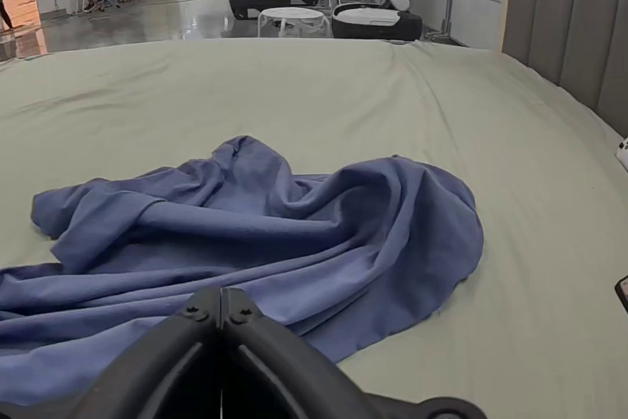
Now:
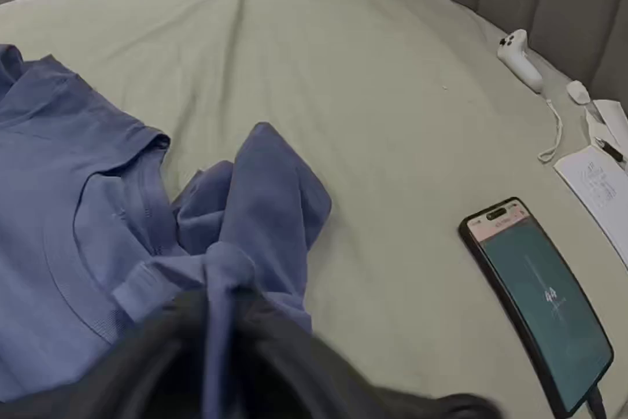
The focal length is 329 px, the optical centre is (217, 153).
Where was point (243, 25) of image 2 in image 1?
[446, 117]
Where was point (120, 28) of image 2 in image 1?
[338, 100]
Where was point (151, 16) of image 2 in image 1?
[359, 92]
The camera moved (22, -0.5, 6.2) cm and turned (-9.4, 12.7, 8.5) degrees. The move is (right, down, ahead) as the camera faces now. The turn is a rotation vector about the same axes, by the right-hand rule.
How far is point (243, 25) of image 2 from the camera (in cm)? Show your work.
Same point in image 1: (446, 117)
Lens distortion: too large to triangulate
Depth by eye ≈ 45.8 cm
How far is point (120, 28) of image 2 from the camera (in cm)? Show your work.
Same point in image 1: (338, 100)
Lens distortion: too large to triangulate
Depth by eye ≈ 48.7 cm
